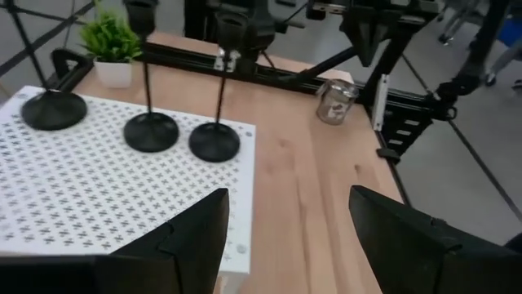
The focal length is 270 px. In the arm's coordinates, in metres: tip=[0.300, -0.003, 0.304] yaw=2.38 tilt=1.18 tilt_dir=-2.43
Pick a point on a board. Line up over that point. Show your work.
Board: pixel (223, 176)
Going straight down, the gripper lands: below the image
Gap right in the image ≈ -0.023 m
Gap up in the image ≈ 0.146 m
Image right, in the arm's axes = (cos(yaw), sin(yaw)) = (cos(2.38), sin(2.38)) = (-0.724, 0.690)
Image up, in the arm's axes = (-sin(yaw), cos(yaw)) = (-0.690, -0.724)
Move = gap right × image right + gap up × image up = -0.023 × (-0.724, 0.690) + 0.146 × (-0.690, -0.724) = (-0.084, -0.122) m
Target = tip + move = (0.300, -0.003) + (-0.084, -0.122) = (0.216, -0.125) m
Distance to move = √((-0.084)² + (-0.122)²) = 0.148 m
Lined up to begin with (within 0.02 m)? 0.148 ≥ 0.02, so no
